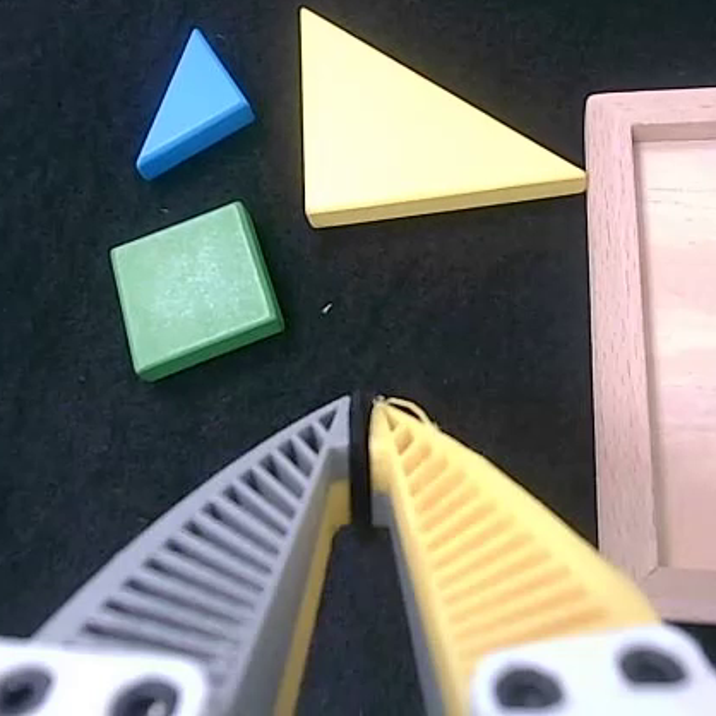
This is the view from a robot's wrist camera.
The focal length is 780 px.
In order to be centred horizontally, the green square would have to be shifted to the right.
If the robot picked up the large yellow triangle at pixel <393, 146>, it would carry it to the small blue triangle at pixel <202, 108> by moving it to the left in the frame.
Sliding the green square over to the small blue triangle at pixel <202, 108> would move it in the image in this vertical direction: up.
